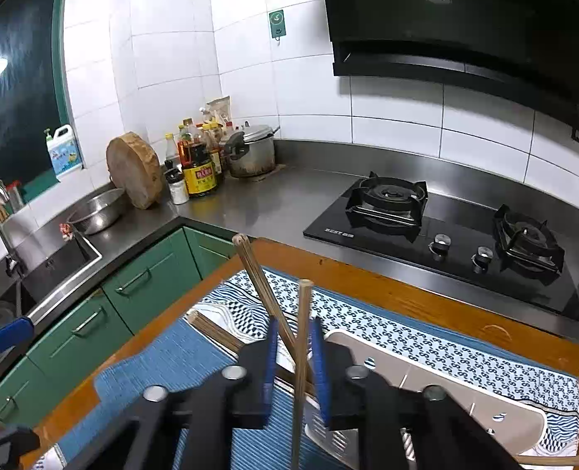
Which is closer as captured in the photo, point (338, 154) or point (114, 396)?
point (114, 396)

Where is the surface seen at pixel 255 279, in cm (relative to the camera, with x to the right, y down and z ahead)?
(-1.7, 2.2, 12.6)

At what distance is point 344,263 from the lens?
1.597 feet

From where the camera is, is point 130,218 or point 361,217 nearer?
point 361,217

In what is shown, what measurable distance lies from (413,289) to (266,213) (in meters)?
0.458

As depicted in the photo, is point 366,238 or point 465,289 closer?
point 465,289

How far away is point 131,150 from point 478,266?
105.6cm

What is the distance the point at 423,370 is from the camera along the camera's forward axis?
5.54 inches

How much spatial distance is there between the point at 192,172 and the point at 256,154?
0.254m

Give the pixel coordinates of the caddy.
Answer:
(450, 389)

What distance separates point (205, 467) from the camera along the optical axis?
0.037 m

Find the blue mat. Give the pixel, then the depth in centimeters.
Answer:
(155, 368), 29.7 centimeters

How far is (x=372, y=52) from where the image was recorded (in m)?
0.644

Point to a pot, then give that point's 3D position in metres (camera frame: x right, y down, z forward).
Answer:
(253,152), at (-0.137, -0.317, 0.937)

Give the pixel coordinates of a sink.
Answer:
[51, 260]

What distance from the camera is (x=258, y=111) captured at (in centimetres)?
105.7

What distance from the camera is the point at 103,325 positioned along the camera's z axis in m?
0.598

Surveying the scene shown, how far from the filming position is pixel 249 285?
43.9cm

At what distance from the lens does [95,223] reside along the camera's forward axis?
2.488 feet

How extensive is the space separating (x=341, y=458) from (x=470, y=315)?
1.010 feet

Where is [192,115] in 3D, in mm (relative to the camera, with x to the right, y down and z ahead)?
(-432, -550, 1009)
